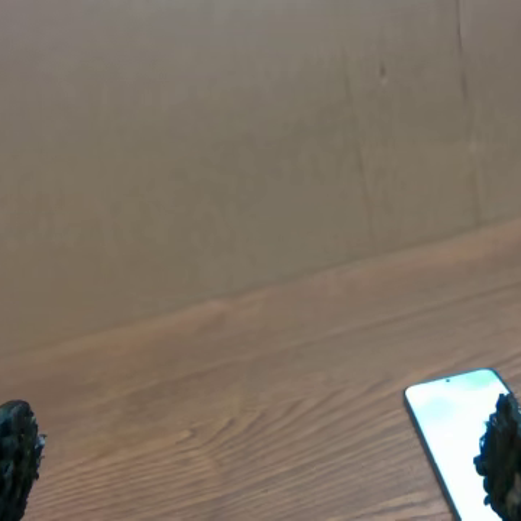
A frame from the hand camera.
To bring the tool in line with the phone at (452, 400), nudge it right.
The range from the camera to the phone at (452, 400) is fourteen inches.
